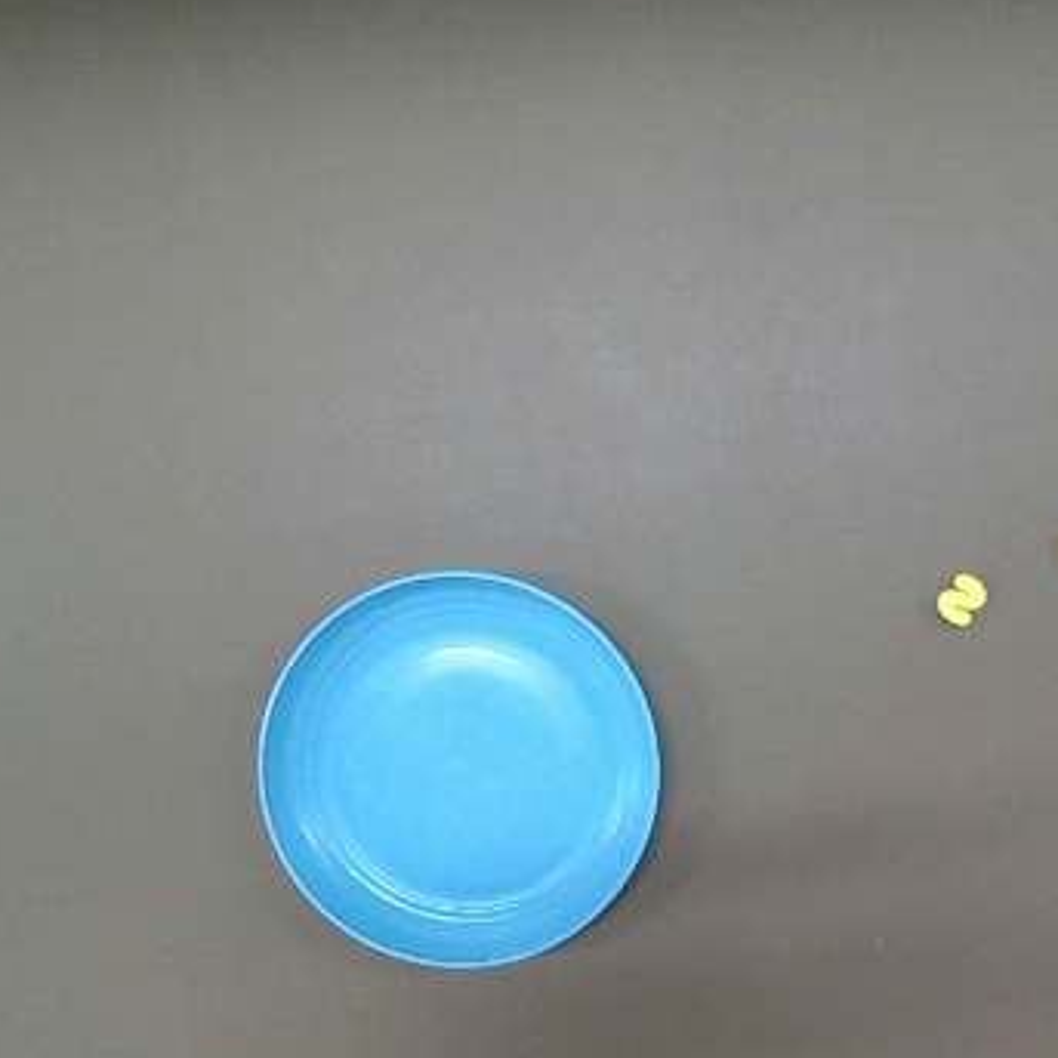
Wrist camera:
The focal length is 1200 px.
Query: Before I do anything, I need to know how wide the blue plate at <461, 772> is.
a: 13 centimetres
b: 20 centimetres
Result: b
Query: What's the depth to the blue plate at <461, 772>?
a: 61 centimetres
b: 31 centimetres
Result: a
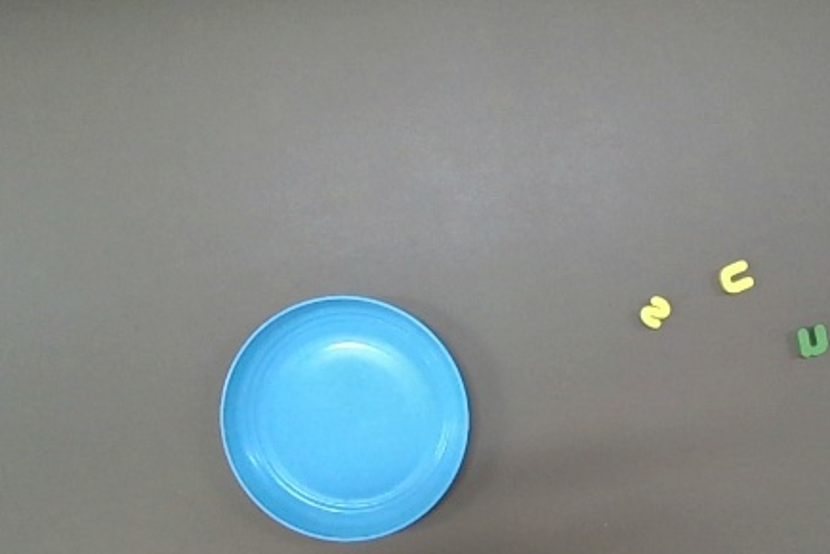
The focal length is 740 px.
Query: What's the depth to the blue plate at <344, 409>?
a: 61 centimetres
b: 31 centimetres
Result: a
